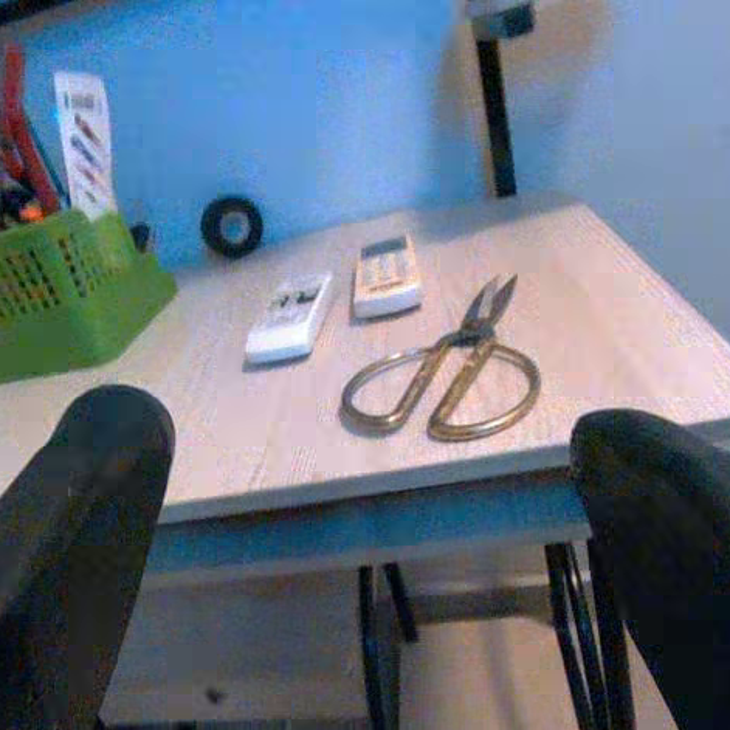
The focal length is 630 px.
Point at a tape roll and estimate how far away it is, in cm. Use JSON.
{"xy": [231, 225], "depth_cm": 68.5}
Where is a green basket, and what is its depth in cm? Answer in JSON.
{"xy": [39, 296], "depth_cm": 48.5}
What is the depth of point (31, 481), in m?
0.071
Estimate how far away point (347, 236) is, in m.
0.639
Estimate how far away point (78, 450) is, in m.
0.077
